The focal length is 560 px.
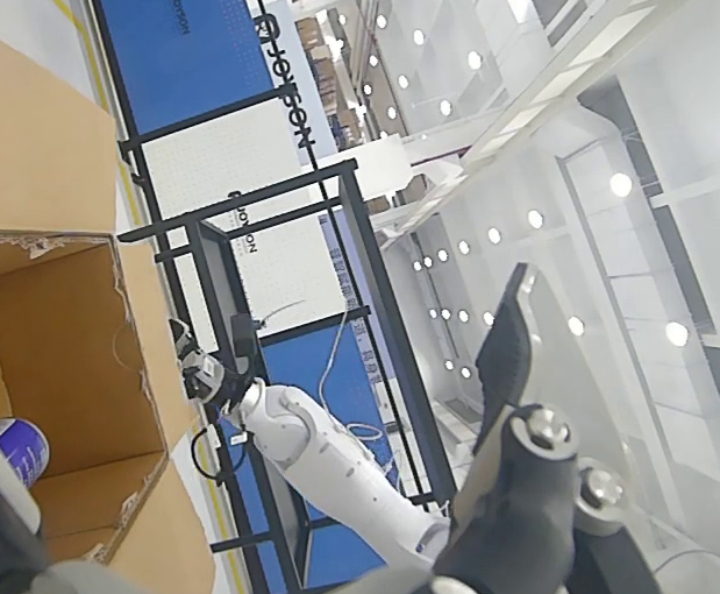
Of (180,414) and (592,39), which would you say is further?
(592,39)

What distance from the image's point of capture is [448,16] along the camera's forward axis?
18.531ft

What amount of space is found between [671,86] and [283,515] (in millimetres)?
4946

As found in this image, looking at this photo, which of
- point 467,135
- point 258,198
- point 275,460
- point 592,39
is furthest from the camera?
point 467,135

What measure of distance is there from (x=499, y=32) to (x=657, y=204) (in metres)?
1.987

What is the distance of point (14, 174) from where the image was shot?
0.326m

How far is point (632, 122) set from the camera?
16.836ft

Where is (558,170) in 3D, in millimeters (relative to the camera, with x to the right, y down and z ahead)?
(1875, -1209, 5663)

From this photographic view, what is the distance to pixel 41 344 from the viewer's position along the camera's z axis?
1.715 feet

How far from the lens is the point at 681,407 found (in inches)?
213.62

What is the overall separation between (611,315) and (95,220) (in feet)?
18.829

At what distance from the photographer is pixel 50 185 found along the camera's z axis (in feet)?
1.253

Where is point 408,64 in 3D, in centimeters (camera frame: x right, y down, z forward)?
(52.9, -243.8, 588.5)

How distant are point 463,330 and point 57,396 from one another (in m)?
6.071

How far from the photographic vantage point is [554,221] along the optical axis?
585.2cm

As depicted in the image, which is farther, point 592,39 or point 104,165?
point 592,39

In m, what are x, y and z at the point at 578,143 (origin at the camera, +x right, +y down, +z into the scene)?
(1.992, -1.411, 5.464)

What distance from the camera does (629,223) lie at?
5.335m

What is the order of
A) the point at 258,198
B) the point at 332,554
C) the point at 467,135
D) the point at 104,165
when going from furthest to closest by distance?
the point at 467,135, the point at 332,554, the point at 258,198, the point at 104,165

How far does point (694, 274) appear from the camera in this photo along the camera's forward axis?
16.821ft

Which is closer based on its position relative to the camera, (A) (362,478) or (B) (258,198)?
(A) (362,478)

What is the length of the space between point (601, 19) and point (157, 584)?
4966 mm

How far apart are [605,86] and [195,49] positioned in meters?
3.717
